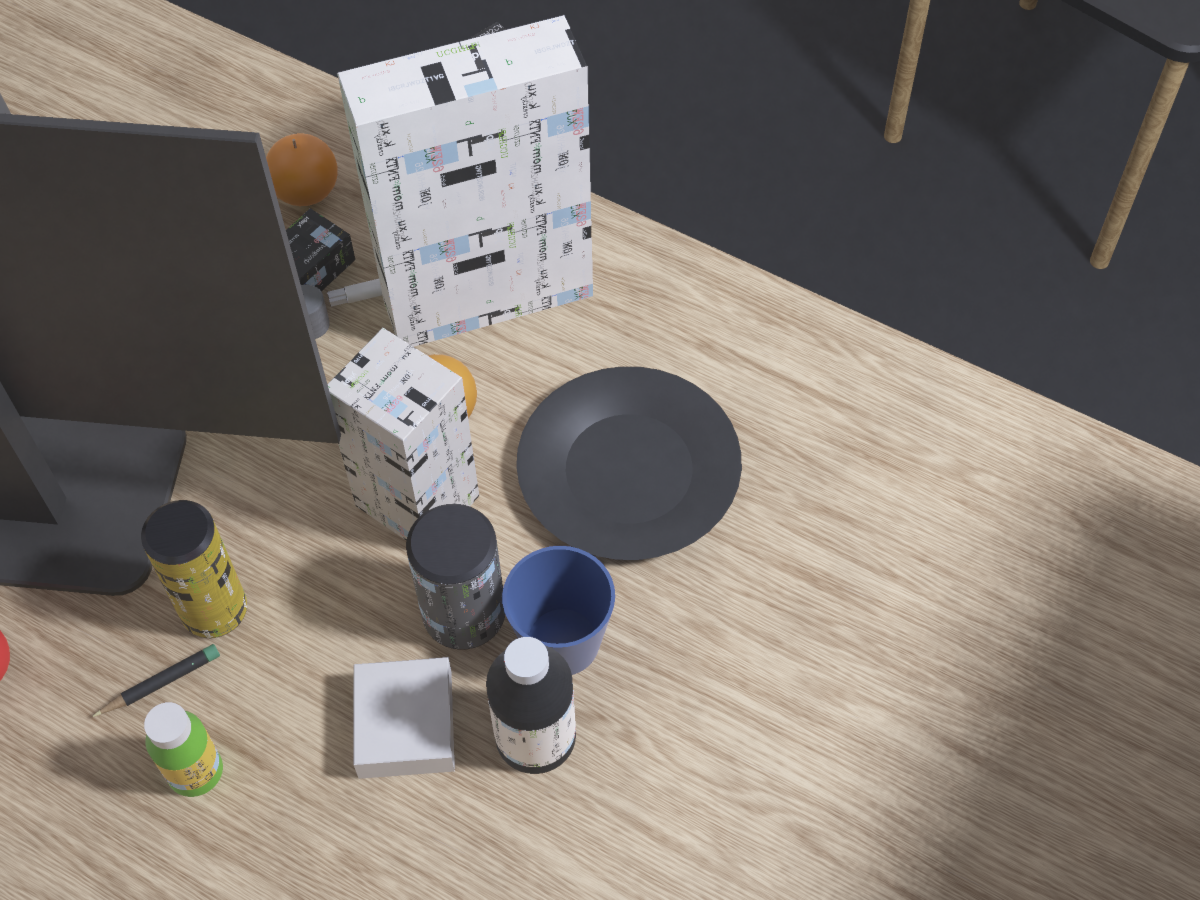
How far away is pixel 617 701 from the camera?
1299 mm

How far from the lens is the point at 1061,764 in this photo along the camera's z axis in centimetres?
126.9

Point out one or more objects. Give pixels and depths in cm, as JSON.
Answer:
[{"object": "bottle", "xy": [182, 750], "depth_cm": 120.3}]

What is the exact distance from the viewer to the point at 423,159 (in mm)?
1277

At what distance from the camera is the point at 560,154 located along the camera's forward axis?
1324 millimetres

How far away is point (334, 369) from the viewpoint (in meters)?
1.460

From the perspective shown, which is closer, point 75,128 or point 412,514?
point 75,128

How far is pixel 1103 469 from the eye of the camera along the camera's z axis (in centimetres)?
140.0

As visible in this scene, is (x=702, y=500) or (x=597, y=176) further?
(x=597, y=176)

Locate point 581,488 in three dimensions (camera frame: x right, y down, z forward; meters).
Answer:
(-0.015, 0.032, 1.392)

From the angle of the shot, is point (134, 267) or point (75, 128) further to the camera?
point (134, 267)

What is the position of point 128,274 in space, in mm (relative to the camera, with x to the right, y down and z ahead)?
(-307, -114, 1107)

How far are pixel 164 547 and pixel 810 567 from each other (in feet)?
1.642

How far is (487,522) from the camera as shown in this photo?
1244 mm

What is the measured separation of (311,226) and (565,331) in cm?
24.3

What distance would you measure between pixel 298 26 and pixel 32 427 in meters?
1.551

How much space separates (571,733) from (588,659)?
2.62 inches

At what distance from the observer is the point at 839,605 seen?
133.9cm
